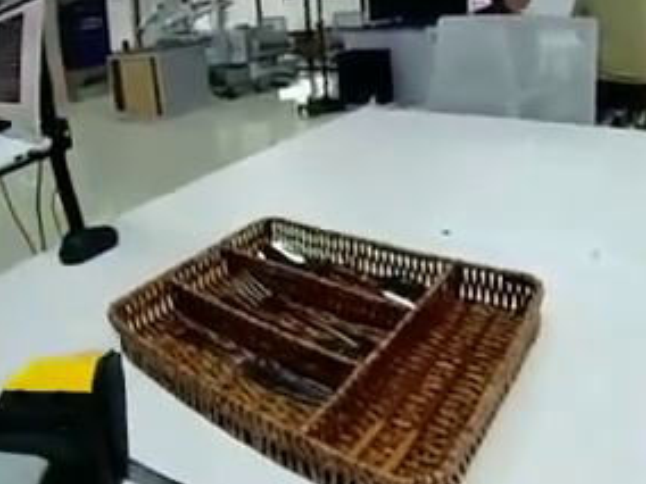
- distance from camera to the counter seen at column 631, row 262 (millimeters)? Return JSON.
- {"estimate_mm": 494}
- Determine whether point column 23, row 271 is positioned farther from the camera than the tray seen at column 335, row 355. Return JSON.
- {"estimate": true}
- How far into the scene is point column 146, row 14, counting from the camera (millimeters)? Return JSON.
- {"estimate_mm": 5706}
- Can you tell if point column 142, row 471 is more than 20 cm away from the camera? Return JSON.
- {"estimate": true}
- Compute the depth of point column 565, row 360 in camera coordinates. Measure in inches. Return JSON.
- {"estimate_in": 15.3}
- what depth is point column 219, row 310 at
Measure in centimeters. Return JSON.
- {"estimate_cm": 46.2}
